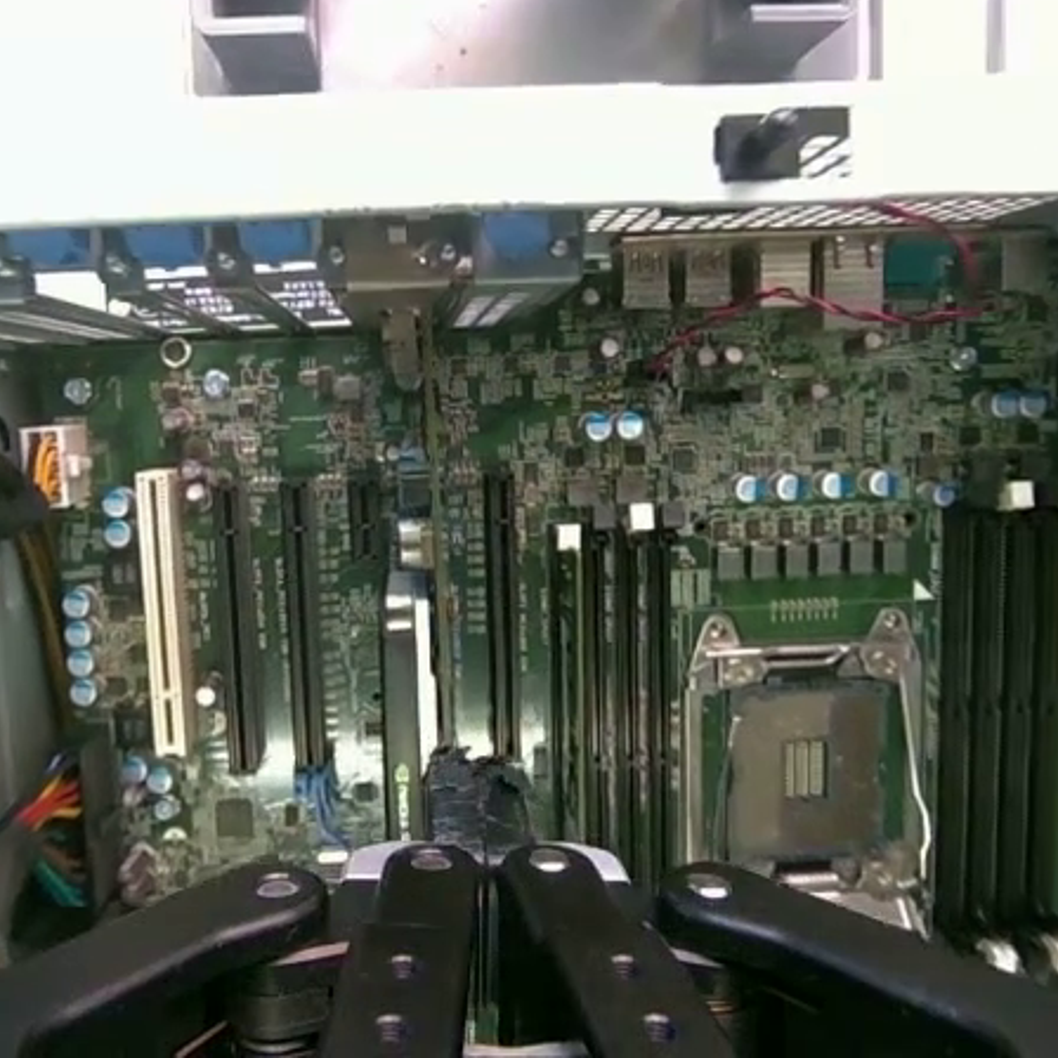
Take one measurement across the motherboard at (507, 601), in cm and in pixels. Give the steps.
True size ≈ 27.3 cm
Edge pixels: (66, 642), (943, 561)
Size in pixels = √((943 − 66)² + (642 − 561)²) = 881 px
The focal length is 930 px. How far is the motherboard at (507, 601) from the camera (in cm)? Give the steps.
Distance from the camera = focal length × true size / size in pixels = 930 × 27.3 / 881 = 28.8 cm
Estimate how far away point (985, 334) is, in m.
0.285
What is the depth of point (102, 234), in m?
0.169
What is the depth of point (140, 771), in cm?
28.6
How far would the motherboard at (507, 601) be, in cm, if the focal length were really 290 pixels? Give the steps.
Distance from the camera = focal length × true size / size in pixels = 290 × 27.3 / 881 = 9.0 cm
